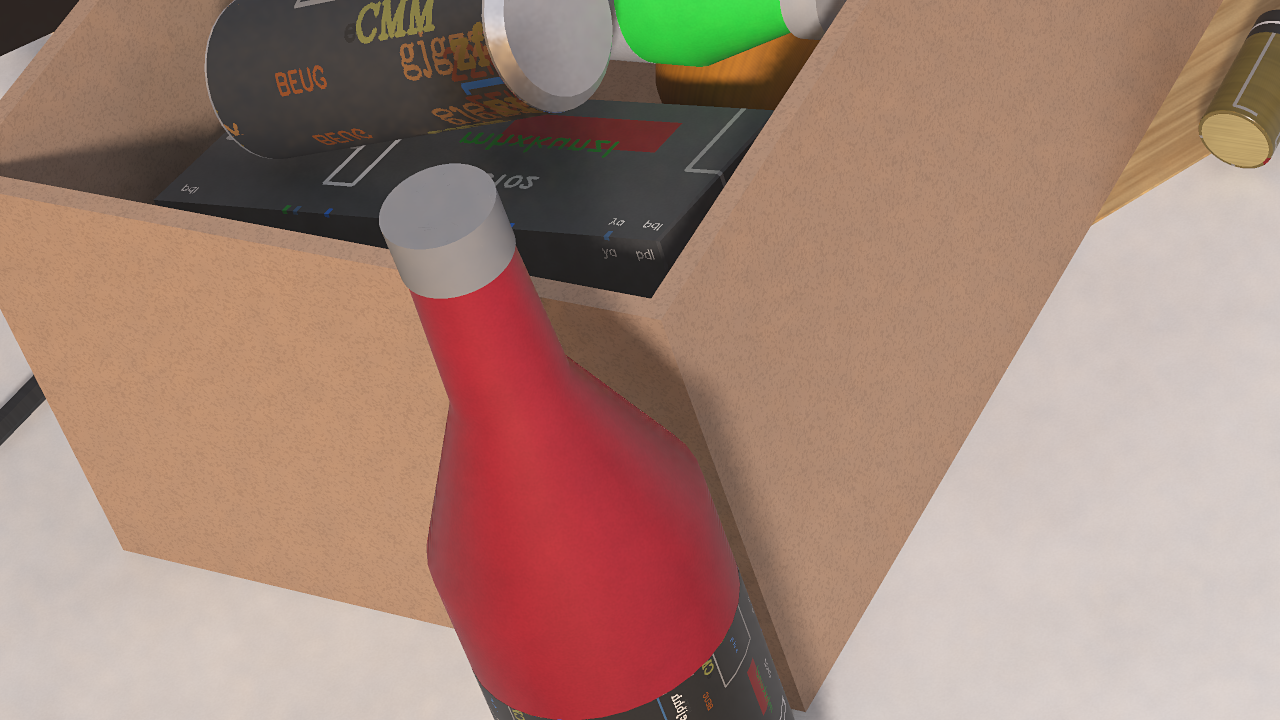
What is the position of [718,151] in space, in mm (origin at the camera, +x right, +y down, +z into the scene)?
(23, -62, 1340)

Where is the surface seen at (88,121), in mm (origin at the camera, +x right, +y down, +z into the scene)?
(-174, -75, 1418)

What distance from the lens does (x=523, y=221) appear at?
133.9cm

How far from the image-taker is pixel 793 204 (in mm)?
1293

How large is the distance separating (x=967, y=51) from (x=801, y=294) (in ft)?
0.371

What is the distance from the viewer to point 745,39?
1369 millimetres

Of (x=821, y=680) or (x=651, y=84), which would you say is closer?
(x=821, y=680)

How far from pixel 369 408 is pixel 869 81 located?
0.179 m

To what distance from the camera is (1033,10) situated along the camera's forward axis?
1.406 meters

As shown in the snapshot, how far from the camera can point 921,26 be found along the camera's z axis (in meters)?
1.343

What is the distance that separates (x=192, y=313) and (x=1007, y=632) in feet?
0.868

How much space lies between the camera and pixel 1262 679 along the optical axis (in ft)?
4.320

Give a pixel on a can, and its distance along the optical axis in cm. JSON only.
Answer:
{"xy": [396, 67], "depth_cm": 133.3}

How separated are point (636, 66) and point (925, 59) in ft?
0.825

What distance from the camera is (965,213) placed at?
1.390 m

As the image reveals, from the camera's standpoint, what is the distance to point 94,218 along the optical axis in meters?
1.341

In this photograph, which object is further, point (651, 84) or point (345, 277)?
point (651, 84)

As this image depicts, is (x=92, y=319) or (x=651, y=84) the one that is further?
(x=651, y=84)
